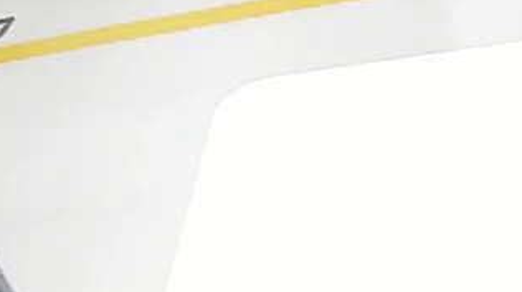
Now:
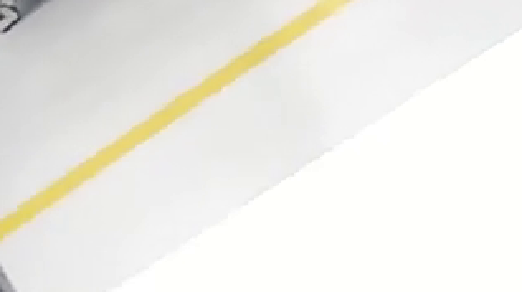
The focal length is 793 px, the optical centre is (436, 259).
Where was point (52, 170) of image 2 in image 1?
[180, 3]
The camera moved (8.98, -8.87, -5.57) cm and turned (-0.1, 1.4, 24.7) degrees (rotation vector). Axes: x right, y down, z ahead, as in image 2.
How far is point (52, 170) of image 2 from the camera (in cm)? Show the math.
Match in image 1: (180, 3)
Lens distortion: too large to triangulate
Estimated depth ≈ 215.9 cm
